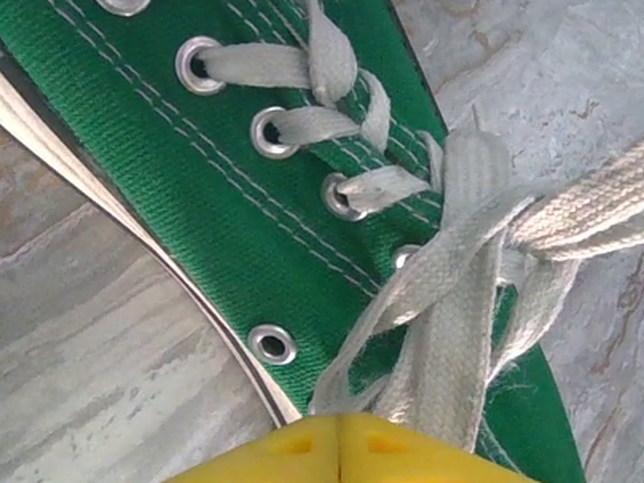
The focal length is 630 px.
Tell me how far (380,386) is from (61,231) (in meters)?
0.072

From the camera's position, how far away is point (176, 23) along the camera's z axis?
0.099 m

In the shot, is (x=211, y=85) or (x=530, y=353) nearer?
(x=211, y=85)

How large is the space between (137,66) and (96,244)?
0.153 ft

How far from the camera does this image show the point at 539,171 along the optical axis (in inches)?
7.95

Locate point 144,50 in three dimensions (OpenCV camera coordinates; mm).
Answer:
(-28, -30, 98)

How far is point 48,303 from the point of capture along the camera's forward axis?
0.126 m

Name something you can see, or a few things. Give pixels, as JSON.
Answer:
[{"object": "white laces", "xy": [475, 230]}]

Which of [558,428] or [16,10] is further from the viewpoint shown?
[558,428]

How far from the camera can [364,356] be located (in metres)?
0.107

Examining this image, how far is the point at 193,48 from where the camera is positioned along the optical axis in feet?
0.331

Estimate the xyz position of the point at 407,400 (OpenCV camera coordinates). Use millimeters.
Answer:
(13, 24, 96)

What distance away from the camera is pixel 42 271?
12.5 centimetres

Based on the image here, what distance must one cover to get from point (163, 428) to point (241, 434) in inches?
0.75

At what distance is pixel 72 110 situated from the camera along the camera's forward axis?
0.316ft

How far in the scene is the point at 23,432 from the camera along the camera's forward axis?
0.405ft

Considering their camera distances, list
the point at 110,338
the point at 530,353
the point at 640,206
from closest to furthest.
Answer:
the point at 640,206 < the point at 110,338 < the point at 530,353

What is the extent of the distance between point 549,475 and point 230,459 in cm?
9.8
